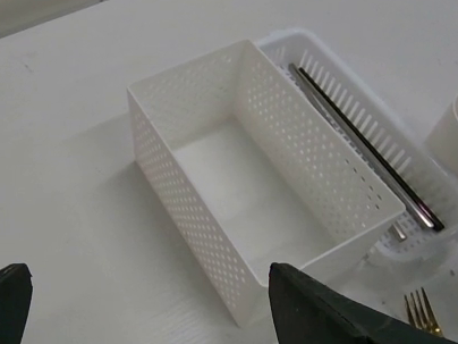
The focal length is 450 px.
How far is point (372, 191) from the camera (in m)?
0.325
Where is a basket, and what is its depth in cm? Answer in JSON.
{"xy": [259, 184], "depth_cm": 42.3}
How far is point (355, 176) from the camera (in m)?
0.335
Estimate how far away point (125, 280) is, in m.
0.383
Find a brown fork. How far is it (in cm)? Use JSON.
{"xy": [421, 315], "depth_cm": 36.2}
